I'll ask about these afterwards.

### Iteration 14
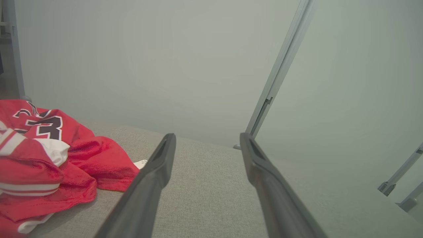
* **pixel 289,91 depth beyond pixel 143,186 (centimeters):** 64.8
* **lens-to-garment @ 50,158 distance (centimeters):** 17.3
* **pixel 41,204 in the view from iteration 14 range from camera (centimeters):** 16.6
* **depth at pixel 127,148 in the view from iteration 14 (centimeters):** 33.9

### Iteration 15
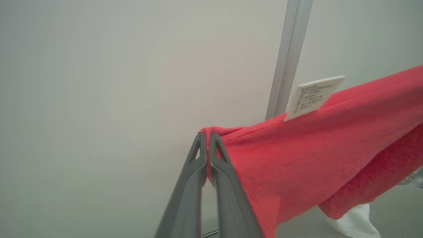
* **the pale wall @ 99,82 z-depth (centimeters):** 26.5
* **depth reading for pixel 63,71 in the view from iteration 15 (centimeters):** 23.8
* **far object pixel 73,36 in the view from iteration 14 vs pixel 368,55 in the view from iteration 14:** pixel 368,55 in the view from iteration 14
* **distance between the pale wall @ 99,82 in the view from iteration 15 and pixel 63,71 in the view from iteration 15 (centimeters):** 4.9
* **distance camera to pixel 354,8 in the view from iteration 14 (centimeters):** 58.4
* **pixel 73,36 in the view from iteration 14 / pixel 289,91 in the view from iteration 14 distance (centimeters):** 87.7
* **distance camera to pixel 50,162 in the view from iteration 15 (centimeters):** 28.5
